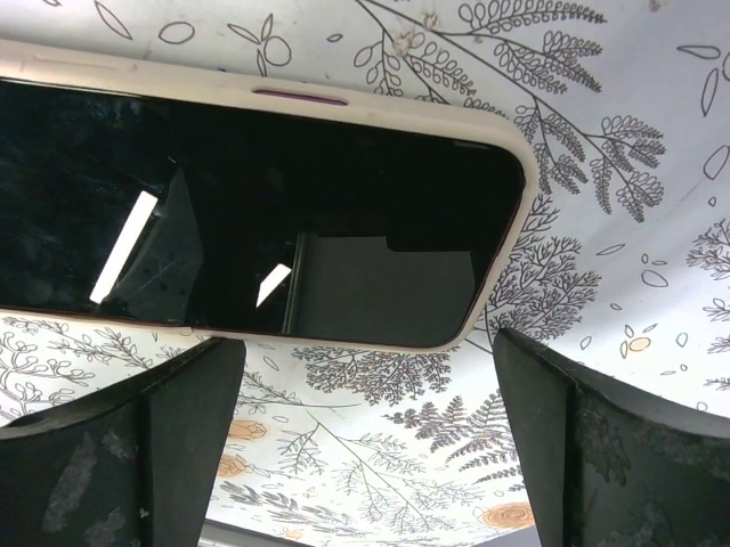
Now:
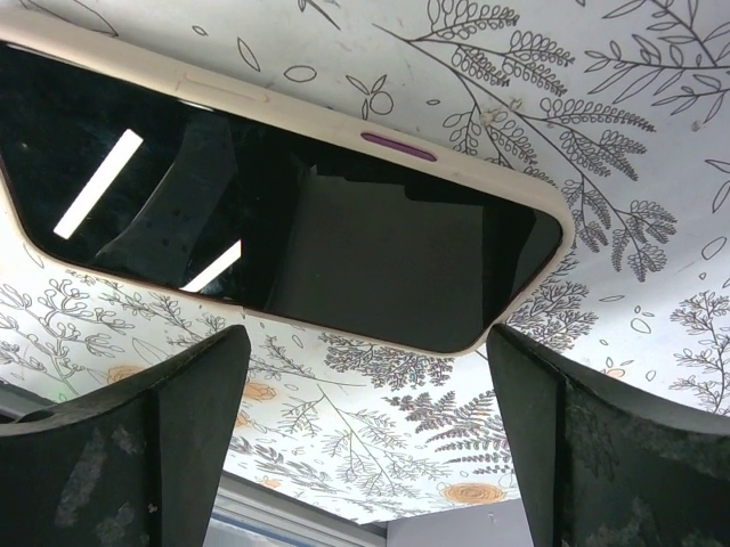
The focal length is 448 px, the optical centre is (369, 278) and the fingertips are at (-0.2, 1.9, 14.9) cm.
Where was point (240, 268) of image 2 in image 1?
[171, 280]
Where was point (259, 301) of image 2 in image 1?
[207, 317]
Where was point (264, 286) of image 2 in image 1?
[204, 298]
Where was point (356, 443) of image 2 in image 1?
[370, 475]
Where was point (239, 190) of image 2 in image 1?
[136, 185]
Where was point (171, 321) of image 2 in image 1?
[131, 362]
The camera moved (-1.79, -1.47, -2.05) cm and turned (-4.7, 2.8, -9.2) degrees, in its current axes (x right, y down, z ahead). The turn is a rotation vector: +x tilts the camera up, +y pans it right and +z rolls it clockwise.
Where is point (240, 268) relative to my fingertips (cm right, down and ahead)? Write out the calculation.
In image 1: (171, 280)
Lens distortion: small
Corrected for the turn = (171, 280) rotated by (4.7, -2.8, 9.2) degrees = (148, 208)
Parallax in x = 148 - 240 = -92 px
Pixels from centre = 148 - 369 = -221 px
Depth = (focal length * move right - pixels from centre * move ahead) / parallax = (448 * (-1.79) - (-221) * (-2.05)) / (-92) = (-801.92 - 453.05) / (-92) = -1254.97 / (-92) = 13.6 cm
Right of the camera = (x - centre x) * depth / focal length = (240 - 369) * 13.6 / 448 = -3.9 cm
Down from the camera = (y - centre y) * depth / focal length = (268 - 278) * 13.6 / 448 = -0.3 cm
From the fingertips = (right, down, depth) - fingertips = (-3.9, -0.3, 13.6) - (-0.2, 1.9, 14.9) = (-3.7, -2.2, -1.3) cm
Between the fingers? no
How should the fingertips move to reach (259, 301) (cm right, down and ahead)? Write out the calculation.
In image 1: (207, 317)
Lens distortion: small
Corrected for the turn = (207, 317) rotated by (4.7, -2.8, 9.2) degrees = (181, 252)
Parallax in x = 181 - 259 = -78 px
Pixels from centre = 181 - 369 = -188 px
Depth = (focal length * move right - pixels from centre * move ahead) / parallax = (448 * (-1.79) - (-188) * (-2.05)) / (-78) = (-801.92 - 385.4) / (-78) = -1187.32 / (-78) = 15.2 cm
Right of the camera = (x - centre x) * depth / focal length = (259 - 369) * 15.2 / 448 = -3.7 cm
Down from the camera = (y - centre y) * depth / focal length = (301 - 278) * 15.2 / 448 = 0.8 cm
From the fingertips = (right, down, depth) - fingertips = (-3.7, 0.8, 15.2) - (-0.2, 1.9, 14.9) = (-3.5, -1.1, 0.3) cm
Between the fingers? maybe
